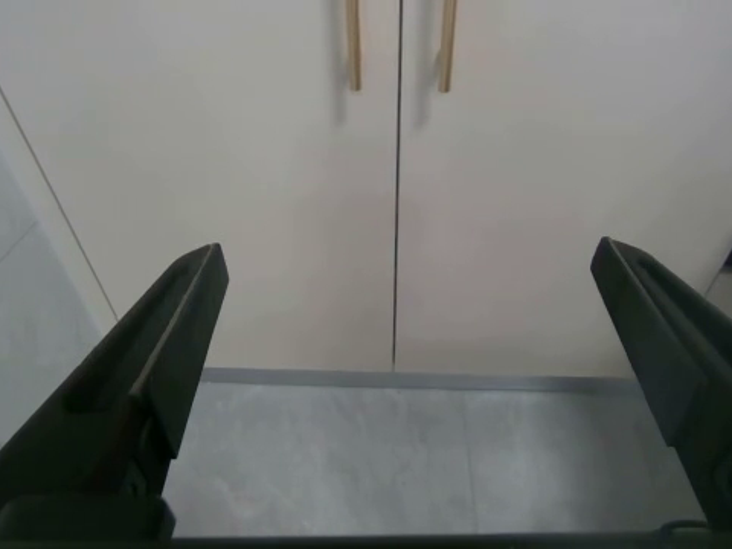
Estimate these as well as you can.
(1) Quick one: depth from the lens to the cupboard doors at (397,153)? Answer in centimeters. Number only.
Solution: 45.2
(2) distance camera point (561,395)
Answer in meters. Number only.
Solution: 0.750
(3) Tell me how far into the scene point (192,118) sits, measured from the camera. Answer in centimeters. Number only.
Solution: 43.8
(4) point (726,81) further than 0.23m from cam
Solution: yes
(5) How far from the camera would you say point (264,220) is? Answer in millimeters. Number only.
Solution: 509
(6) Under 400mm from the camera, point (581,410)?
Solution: no
